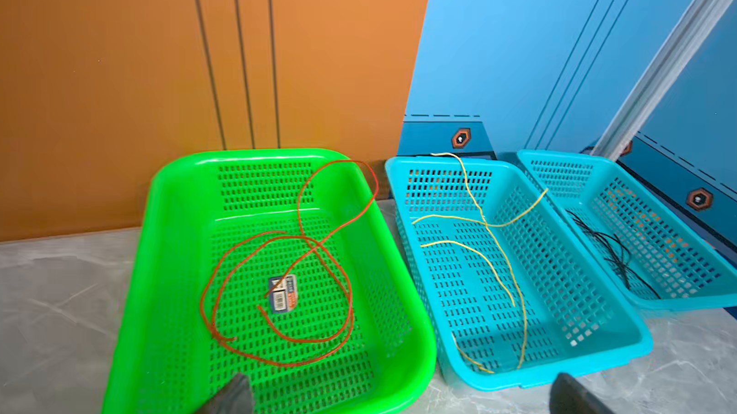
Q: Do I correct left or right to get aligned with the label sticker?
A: left
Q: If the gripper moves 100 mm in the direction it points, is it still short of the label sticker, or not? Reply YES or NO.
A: YES.
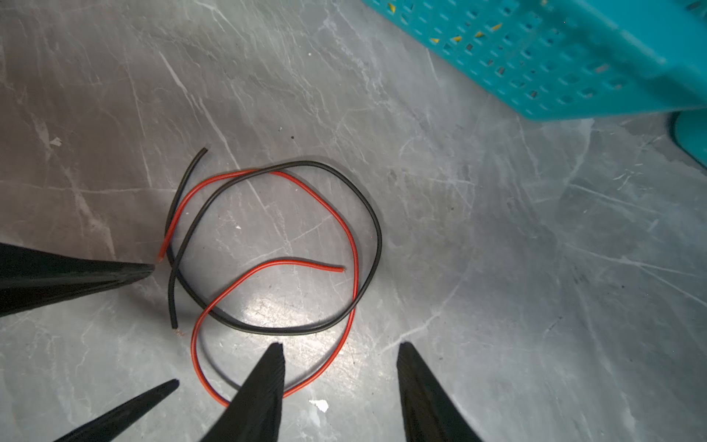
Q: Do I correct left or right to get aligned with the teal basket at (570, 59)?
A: right
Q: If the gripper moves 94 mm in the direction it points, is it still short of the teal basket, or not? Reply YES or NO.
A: NO.
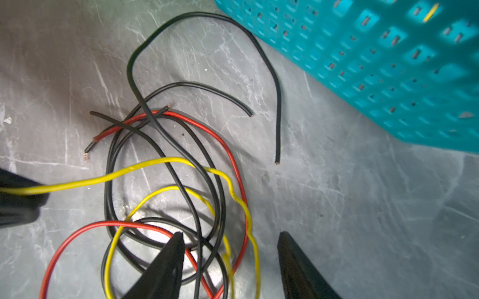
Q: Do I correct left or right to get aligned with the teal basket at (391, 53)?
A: right
